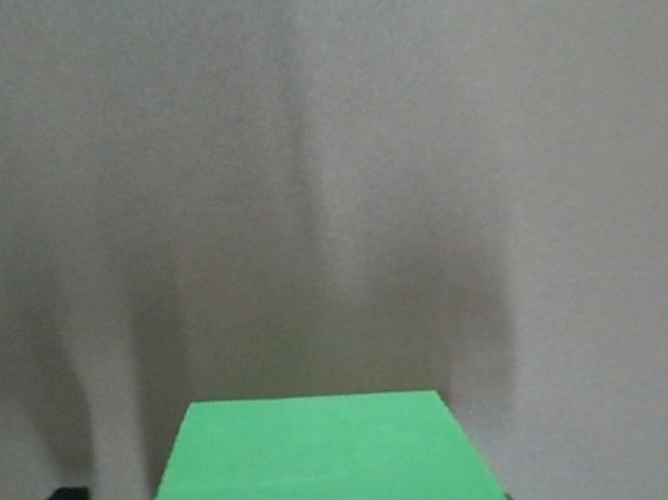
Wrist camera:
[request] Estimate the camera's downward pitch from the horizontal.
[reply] 81 deg.
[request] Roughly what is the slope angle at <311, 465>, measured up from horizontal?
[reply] 90 deg.
